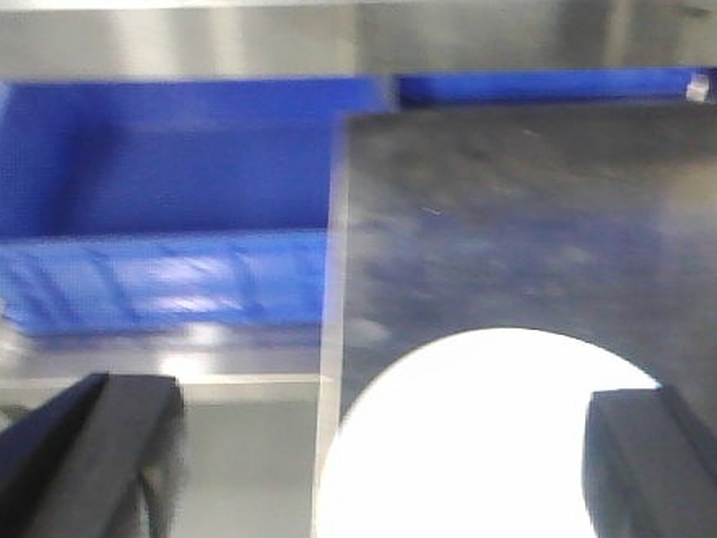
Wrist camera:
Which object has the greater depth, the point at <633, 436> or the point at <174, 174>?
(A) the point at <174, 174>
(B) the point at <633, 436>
(A) the point at <174, 174>
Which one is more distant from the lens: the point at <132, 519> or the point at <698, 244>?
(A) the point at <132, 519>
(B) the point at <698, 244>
(B) the point at <698, 244>
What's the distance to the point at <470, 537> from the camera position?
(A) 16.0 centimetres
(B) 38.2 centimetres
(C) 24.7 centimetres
(B) 38.2 centimetres
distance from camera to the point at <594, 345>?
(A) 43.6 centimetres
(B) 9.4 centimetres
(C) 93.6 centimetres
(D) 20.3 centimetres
(A) 43.6 centimetres
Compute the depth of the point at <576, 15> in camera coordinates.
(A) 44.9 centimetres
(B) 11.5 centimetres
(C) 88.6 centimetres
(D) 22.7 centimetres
(A) 44.9 centimetres
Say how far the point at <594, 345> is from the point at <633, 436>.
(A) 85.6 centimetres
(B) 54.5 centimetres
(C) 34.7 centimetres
(C) 34.7 centimetres
